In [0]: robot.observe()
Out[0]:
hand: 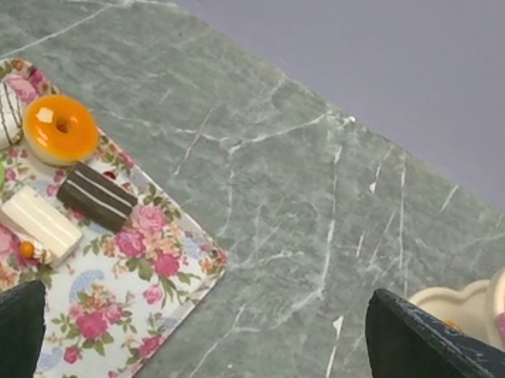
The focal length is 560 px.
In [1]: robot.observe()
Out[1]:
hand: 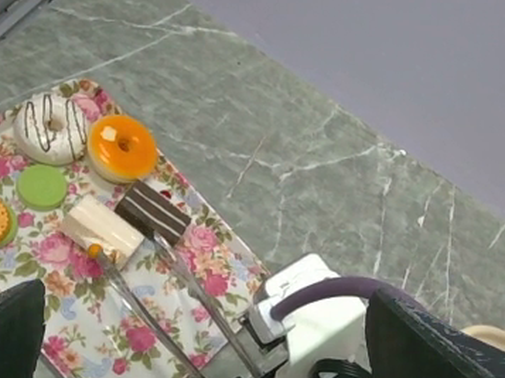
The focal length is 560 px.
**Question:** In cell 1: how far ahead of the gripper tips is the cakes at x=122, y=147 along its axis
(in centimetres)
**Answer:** 32.0 cm

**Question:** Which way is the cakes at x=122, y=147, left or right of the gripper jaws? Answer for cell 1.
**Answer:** left

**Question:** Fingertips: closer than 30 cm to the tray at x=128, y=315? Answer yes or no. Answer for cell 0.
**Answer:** no

